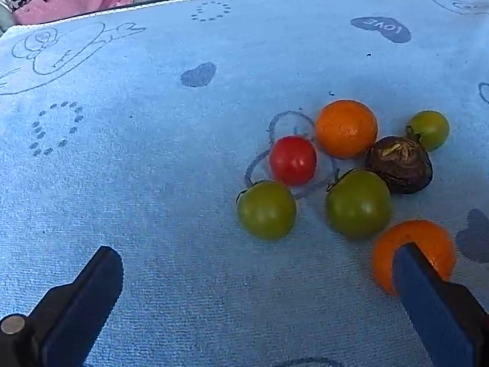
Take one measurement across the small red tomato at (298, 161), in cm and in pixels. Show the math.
Physical size ≈ 2.7 cm
Endpoints: (269, 161), (316, 161)
Size in the image = 316 − 269 = 47 px
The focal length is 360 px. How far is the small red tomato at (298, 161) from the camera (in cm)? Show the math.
Depth = focal length × physical size / size in the image = 360 × 2.7 / 47 = 20.7 cm
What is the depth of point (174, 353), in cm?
13.9
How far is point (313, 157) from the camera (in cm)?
20.3
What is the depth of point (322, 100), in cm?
27.3
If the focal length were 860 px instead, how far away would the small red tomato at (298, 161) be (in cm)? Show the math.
Depth = focal length × physical size / size in the image = 860 × 2.7 / 47 = 49.4 cm
